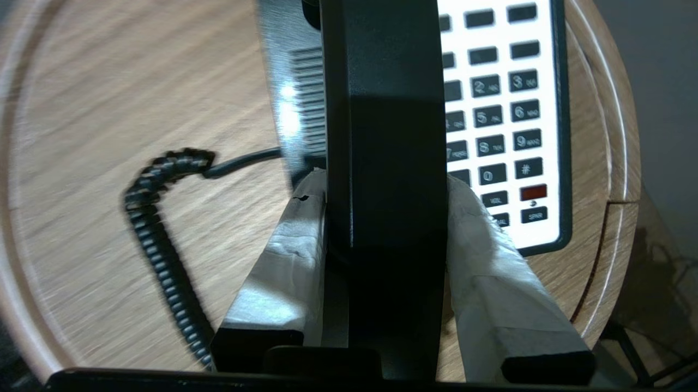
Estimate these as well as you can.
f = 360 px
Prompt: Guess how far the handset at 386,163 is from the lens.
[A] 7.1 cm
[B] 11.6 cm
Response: B

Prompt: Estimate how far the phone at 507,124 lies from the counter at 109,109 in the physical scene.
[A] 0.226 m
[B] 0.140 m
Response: A

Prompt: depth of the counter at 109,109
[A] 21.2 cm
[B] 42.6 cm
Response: A

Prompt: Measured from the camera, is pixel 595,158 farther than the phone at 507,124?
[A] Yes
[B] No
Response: A

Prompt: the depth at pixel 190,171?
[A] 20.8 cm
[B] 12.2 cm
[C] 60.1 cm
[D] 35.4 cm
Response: A

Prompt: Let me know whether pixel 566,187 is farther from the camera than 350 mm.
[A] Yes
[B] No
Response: B

